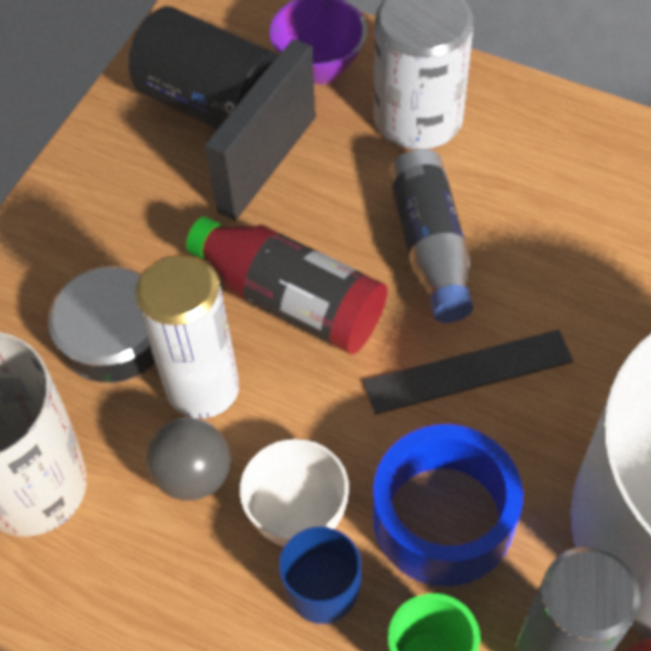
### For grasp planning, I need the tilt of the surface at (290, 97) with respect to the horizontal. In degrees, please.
90 deg

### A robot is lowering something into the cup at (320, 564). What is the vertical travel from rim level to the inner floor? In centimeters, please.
4.1 cm

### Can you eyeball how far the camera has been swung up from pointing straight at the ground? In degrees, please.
32 deg

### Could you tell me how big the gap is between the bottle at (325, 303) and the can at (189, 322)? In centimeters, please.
4.2 cm

